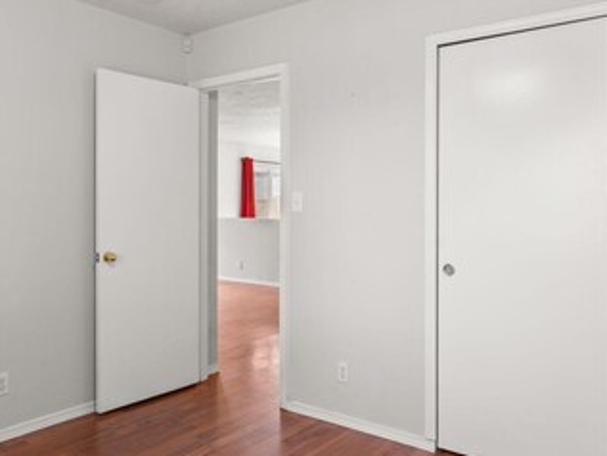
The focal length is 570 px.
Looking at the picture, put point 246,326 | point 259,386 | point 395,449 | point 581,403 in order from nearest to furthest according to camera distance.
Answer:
point 581,403 < point 395,449 < point 259,386 < point 246,326

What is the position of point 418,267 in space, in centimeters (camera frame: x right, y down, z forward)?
(59, 19, 294)

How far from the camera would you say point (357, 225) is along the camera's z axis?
3.14 metres

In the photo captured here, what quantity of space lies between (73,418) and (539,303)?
8.60ft

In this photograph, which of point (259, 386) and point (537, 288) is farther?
point (259, 386)

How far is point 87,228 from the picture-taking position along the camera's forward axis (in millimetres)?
3401

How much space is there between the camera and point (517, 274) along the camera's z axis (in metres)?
2.65

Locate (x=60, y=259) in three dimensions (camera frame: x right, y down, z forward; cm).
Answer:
(-139, 17, 327)

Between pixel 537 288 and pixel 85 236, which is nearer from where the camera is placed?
pixel 537 288

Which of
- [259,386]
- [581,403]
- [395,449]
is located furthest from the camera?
[259,386]

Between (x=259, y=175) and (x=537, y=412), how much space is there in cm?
731

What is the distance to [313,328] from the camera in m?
3.36

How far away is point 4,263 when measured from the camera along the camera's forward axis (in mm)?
3012

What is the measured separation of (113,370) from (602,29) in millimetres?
3110

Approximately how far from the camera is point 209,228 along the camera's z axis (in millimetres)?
4071

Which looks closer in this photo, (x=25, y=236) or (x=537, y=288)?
(x=537, y=288)

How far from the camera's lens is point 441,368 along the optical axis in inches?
114

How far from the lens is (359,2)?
10.1 feet

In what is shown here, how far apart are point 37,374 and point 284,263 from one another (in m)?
1.50

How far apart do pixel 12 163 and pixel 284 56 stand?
1647mm

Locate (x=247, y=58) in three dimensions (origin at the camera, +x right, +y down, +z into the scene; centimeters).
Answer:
(-36, -110, 360)

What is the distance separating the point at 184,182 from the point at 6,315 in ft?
4.31

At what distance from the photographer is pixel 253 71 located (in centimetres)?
355
